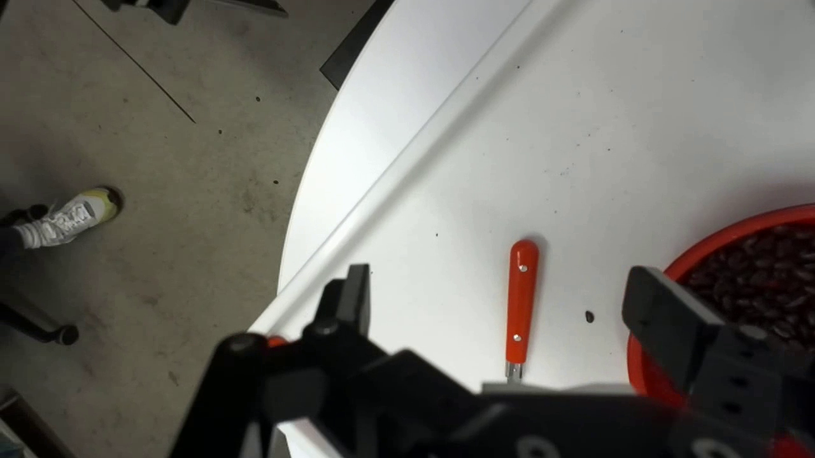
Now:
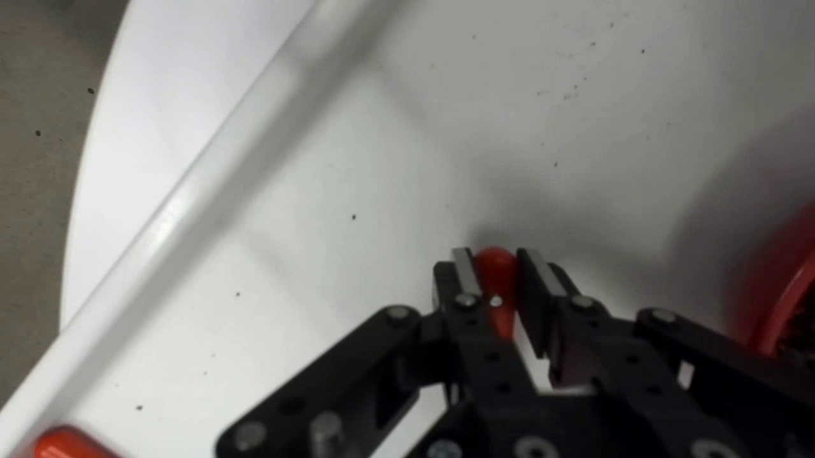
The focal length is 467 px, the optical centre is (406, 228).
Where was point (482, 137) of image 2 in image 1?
[511, 194]
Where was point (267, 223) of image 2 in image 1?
[389, 235]
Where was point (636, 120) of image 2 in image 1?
[605, 188]
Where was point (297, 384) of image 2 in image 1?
on the gripper
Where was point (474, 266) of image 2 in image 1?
on the gripper
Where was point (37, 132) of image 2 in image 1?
[219, 131]
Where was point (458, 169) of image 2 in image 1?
[497, 211]
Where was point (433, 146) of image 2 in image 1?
[482, 198]
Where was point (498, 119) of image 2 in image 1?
[521, 184]
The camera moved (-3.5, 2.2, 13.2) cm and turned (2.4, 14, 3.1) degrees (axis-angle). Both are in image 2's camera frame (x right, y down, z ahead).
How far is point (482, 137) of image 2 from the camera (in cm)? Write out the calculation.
Match in image 1: (511, 194)
Lens distortion: small
Without the rotation = (511, 194) rotated by (-2.4, -14, -3.1) degrees = (394, 212)
Disparity in x = 394 - 482 = -88 px
Pixels from centre = 394 - 406 = -12 px
Depth = (focal length * move right - pixels from centre * move ahead) / disparity = (467 * (-3.5) - (-12) * 13.2) / (-88) = (-1634.5 - (-158.4)) / (-88) = -1476.1 / (-88) = 16.8 cm
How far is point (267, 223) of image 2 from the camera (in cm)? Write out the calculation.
Match in image 1: (389, 235)
Lens distortion: small
Without the rotation = (389, 235) rotated by (-2.4, -14, -3.1) degrees = (272, 259)
Disparity in y = 259 - 223 = 36 px
Pixels from centre = 259 - 228 = 31 px
Depth = (focal length * move down - pixels from centre * move ahead) / disparity = (467 * 2.2 - 31 * 13.2) / 36 = (1027.4 - 409.2) / 36 = 618.2 / 36 = 17.2 cm
